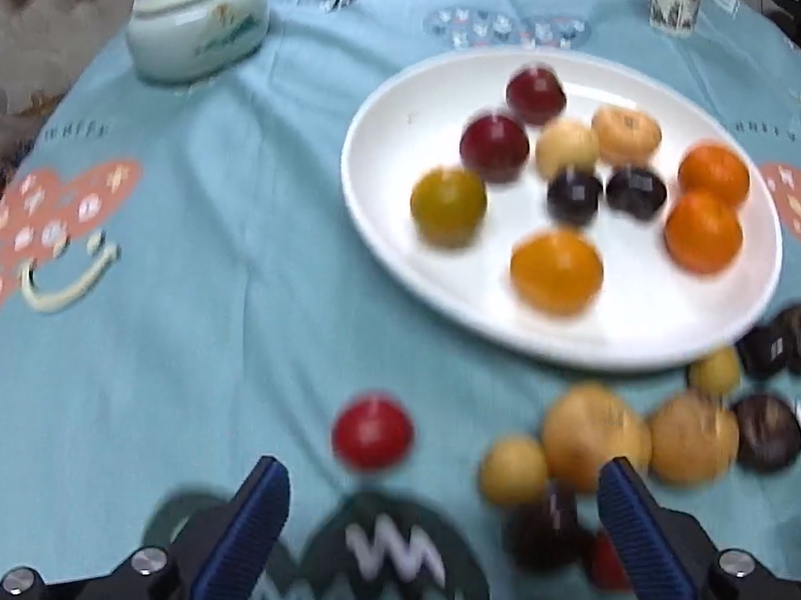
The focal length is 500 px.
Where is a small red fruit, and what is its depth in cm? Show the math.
Position in the image: (373, 430)
Edges: (348, 466), (398, 403)
Apparent size = √((398 - 348)² + (466 - 403)²) = 80 px
Physical size ≈ 3.1 cm
Distance = focal length × physical size / apparent size = 500 × 3.1 / 80 = 19.4 cm
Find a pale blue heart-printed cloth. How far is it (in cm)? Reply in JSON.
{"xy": [183, 320], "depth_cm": 22.4}
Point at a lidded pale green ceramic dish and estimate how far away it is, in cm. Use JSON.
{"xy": [197, 21], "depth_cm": 31.0}
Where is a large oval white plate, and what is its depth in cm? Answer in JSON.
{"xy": [410, 239], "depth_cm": 24.8}
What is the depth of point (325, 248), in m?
0.25
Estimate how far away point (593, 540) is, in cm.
16.6
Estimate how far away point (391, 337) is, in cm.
22.7
